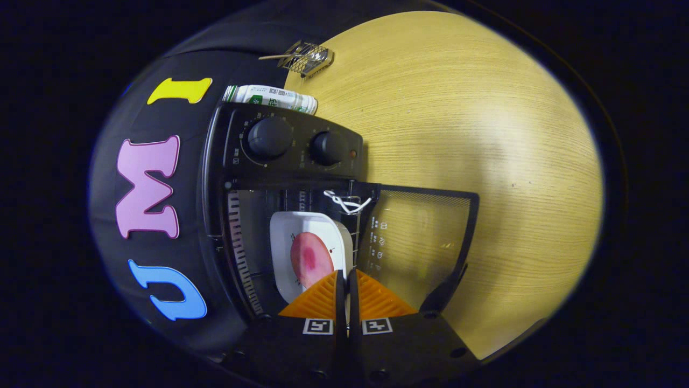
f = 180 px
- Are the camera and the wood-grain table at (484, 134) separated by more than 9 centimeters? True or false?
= true
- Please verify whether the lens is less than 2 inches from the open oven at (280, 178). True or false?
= false
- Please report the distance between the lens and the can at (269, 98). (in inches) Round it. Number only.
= 10
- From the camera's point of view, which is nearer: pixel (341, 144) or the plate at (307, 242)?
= pixel (341, 144)
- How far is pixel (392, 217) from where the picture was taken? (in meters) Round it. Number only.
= 0.22
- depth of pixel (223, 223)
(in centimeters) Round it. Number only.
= 10
